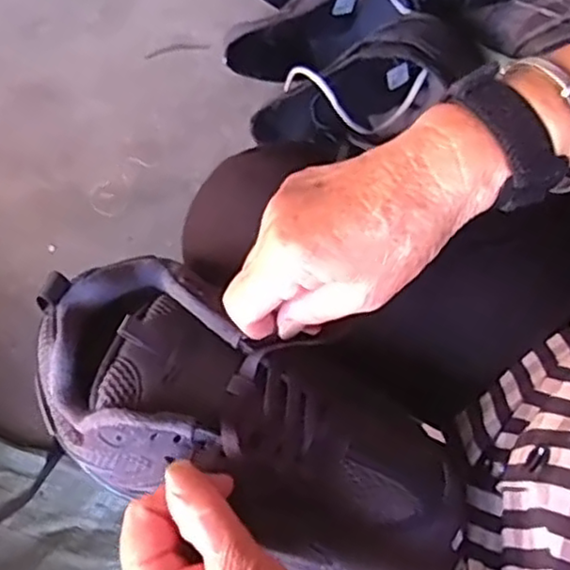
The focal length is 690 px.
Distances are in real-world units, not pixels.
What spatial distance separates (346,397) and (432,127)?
15.2 cm

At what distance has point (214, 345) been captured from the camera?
1.143ft

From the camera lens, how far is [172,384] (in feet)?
1.094

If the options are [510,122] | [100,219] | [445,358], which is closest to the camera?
[510,122]

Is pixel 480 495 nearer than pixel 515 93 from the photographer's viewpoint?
No

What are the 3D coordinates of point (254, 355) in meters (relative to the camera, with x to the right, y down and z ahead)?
(-0.016, 0.036, 0.352)

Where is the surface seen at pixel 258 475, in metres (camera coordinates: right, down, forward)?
(-0.013, 0.092, 0.332)

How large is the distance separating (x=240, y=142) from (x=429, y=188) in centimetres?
58.9

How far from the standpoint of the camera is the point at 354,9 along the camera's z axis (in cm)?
87.1

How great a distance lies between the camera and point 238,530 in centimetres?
29.2

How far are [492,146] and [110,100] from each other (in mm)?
678

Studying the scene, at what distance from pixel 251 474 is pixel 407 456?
3.28 inches

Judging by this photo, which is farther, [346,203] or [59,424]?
[59,424]

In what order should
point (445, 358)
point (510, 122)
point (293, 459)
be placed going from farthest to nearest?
point (445, 358)
point (293, 459)
point (510, 122)

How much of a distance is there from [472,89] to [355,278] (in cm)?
9.9

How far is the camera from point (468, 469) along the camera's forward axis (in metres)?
0.375

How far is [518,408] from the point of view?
1.222ft

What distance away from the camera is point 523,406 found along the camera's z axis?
370mm

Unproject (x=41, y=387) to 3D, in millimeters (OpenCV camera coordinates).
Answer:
(-125, 52, 353)

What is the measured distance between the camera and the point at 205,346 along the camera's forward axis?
34.7cm

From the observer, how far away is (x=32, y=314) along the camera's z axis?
0.796 m

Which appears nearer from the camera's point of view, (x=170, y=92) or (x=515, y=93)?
(x=515, y=93)

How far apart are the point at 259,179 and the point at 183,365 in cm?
12.5
